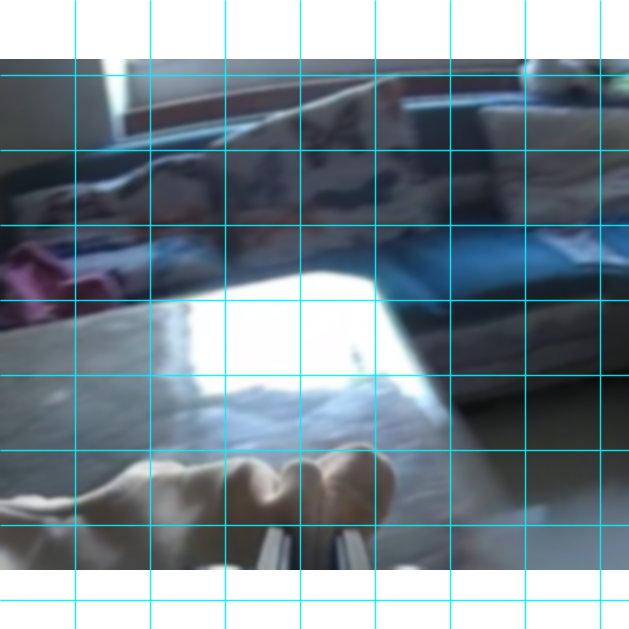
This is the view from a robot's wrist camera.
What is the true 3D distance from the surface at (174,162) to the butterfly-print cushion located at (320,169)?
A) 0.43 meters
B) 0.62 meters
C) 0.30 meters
A
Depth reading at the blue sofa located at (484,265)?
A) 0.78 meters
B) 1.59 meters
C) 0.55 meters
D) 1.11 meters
B
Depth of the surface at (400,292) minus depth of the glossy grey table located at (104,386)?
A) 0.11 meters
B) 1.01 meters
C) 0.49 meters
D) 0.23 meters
B
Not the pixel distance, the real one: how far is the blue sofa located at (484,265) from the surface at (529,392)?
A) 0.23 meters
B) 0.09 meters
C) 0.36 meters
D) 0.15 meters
C
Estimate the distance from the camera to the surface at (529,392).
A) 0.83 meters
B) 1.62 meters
B
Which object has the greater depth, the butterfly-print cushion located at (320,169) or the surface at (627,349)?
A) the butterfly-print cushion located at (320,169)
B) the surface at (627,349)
A
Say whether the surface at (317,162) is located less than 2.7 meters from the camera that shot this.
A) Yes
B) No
A
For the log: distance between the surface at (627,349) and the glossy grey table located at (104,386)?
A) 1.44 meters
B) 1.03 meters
A
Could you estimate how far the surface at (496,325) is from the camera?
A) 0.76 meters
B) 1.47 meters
B
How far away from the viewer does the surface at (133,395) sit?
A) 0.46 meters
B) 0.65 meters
A
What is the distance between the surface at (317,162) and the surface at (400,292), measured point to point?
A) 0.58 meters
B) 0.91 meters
A
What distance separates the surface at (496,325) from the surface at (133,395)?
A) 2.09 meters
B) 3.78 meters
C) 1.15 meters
C
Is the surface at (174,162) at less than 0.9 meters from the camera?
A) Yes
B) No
B
